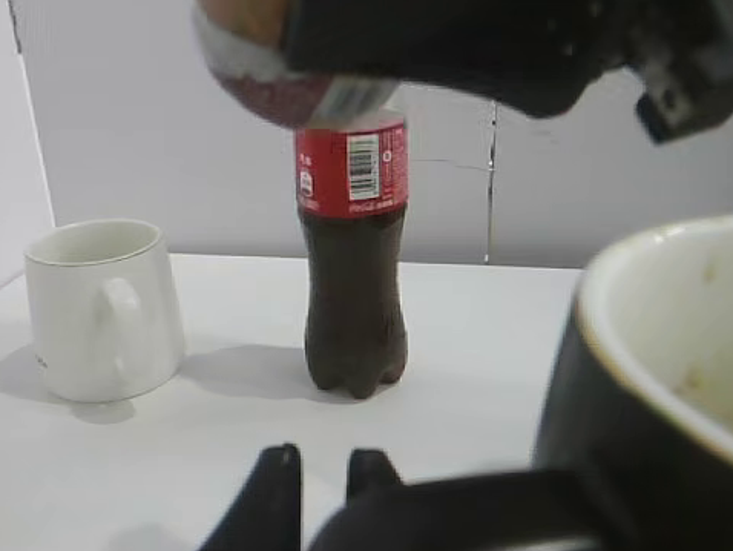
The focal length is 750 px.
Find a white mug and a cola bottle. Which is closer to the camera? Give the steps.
White mug: pixel (109, 344), depth ≈ 43.5 cm
Cola bottle: pixel (351, 168), depth ≈ 39.5 cm
Depths: 39.5 < 43.5
Closer to the camera: cola bottle
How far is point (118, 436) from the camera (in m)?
0.422
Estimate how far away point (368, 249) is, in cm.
41.5
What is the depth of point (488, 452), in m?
0.394
